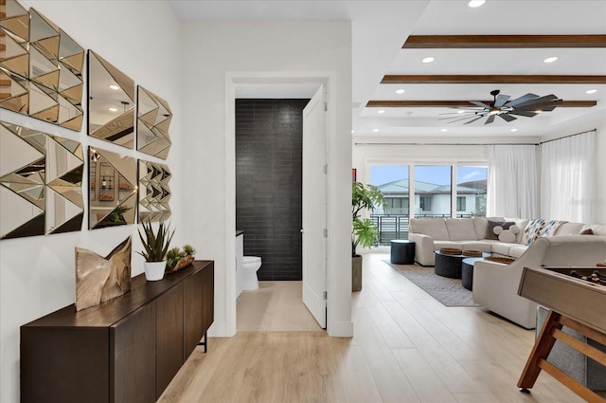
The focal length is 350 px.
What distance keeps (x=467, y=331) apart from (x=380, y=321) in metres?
0.78

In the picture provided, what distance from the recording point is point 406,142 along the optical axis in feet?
26.8

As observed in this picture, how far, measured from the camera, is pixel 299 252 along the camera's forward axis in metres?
5.18

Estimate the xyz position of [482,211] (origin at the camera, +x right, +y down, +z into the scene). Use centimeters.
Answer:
(430, 25, 836)

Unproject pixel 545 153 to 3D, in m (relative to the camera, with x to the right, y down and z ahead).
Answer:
(5.46, -1.09, 7.84)

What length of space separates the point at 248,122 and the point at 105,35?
3271 mm

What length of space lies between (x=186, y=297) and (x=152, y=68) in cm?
163

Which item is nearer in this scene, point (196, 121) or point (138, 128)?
point (138, 128)

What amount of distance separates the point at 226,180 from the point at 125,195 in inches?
41.5

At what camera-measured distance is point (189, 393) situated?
2.14 meters

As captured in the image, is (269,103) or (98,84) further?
(269,103)

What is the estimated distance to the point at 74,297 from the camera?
5.54 feet

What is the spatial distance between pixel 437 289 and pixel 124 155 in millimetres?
4127

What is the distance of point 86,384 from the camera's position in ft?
4.23

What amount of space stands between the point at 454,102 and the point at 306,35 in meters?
3.89

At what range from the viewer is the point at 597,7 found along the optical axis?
9.93 feet

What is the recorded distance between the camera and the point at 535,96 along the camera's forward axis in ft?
13.8

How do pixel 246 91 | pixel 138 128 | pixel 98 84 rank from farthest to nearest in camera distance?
pixel 246 91, pixel 138 128, pixel 98 84

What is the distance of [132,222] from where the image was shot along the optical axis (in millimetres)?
2201

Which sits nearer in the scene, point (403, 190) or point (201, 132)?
point (201, 132)

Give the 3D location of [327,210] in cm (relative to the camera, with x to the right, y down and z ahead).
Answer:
(22, 8, 315)

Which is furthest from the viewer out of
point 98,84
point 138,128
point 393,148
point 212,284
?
point 393,148

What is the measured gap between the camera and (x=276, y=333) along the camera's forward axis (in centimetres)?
313
